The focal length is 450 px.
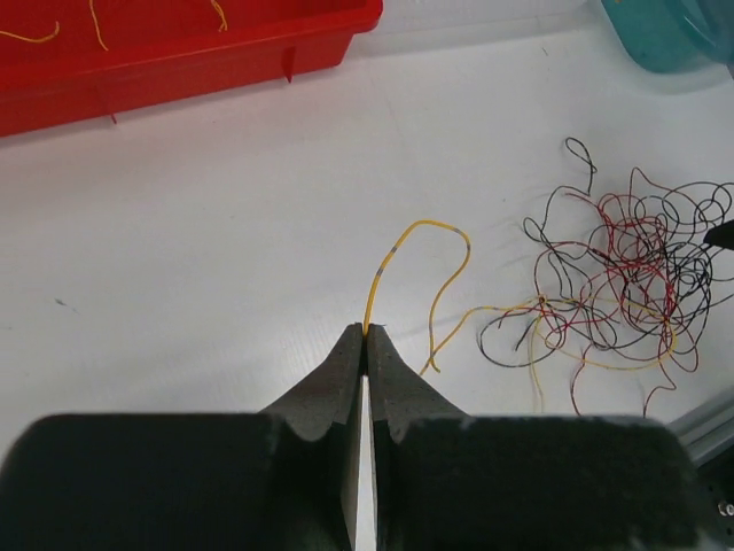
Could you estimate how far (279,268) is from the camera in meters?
0.361

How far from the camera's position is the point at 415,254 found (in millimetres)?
398

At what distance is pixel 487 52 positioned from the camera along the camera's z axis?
0.478 meters

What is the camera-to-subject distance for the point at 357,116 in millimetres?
414

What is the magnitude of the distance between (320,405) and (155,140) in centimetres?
34.6

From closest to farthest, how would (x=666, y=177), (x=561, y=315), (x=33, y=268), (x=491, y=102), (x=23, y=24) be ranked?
(x=33, y=268) < (x=23, y=24) < (x=561, y=315) < (x=491, y=102) < (x=666, y=177)

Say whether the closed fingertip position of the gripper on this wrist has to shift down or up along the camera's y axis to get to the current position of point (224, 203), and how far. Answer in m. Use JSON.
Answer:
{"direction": "up", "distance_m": 0.080}

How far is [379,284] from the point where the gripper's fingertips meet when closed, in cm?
23.3

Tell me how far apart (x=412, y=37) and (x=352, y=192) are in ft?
0.597

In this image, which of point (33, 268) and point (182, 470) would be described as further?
point (33, 268)

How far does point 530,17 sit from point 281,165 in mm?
342

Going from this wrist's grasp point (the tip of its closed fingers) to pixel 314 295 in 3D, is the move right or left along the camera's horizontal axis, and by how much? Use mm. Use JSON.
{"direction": "left", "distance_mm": 42}

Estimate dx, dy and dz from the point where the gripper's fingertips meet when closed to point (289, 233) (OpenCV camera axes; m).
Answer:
(-0.064, -0.057, 0.220)

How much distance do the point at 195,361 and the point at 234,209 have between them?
12.2cm

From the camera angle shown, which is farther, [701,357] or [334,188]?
[701,357]

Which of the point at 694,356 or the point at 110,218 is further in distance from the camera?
the point at 694,356

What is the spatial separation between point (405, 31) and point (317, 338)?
31.3 cm

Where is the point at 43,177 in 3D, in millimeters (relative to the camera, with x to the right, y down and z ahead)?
(-239, -77, 326)

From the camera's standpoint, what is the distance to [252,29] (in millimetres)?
317

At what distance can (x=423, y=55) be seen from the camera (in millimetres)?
452

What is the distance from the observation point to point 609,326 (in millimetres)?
443

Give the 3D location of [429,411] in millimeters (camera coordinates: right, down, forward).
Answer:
(11, 23, 79)

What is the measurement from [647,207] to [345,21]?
1.243 feet

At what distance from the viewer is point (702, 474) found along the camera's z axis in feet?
1.415

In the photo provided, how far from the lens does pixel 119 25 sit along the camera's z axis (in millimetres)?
356

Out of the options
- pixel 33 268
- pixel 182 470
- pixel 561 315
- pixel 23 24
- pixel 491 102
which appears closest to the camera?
pixel 182 470

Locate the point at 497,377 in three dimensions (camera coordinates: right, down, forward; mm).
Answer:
(112, 83, 395)
